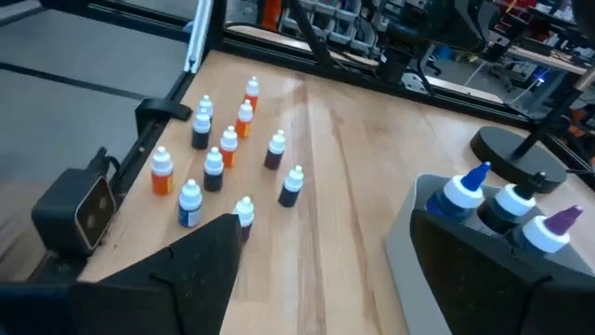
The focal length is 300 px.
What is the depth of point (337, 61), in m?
0.577
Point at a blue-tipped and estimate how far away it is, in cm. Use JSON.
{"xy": [471, 180], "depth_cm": 24.4}
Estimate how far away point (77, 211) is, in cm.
19.4
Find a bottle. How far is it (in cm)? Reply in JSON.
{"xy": [453, 203], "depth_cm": 25.1}
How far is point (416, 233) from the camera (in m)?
0.103
